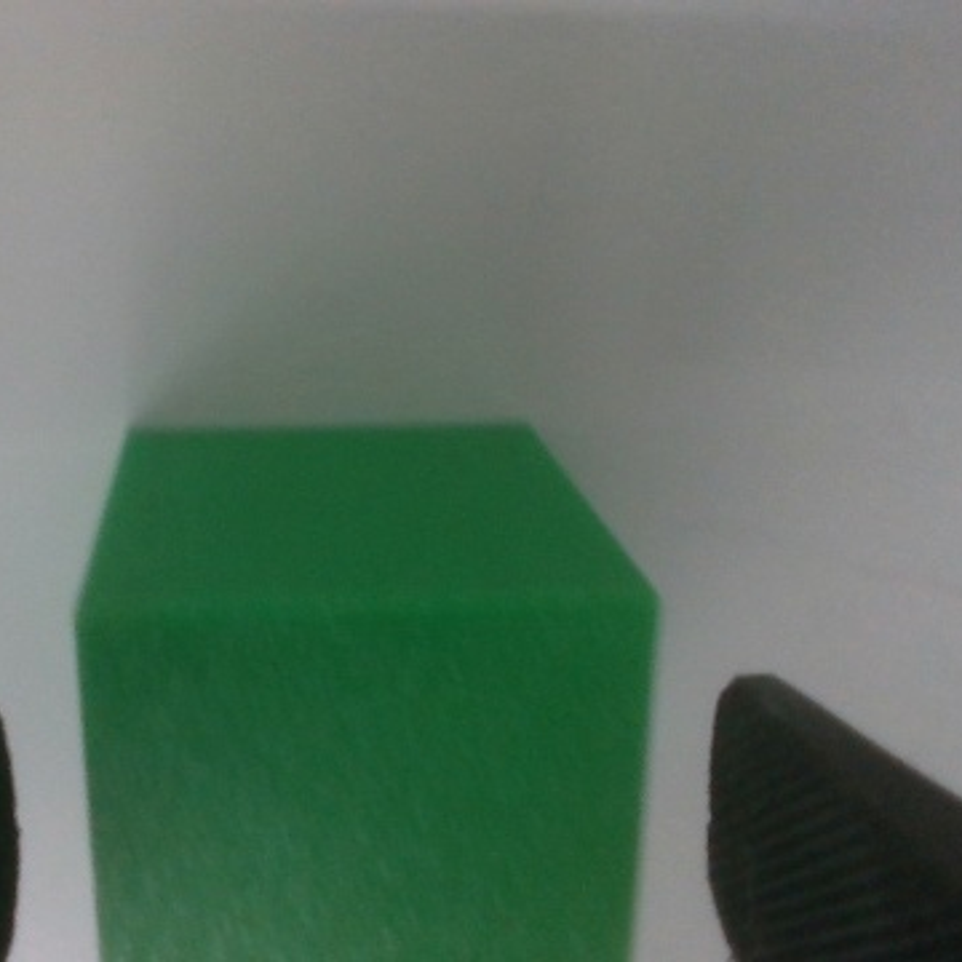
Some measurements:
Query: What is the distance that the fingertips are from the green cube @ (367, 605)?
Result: Estimated at 2.8 cm.
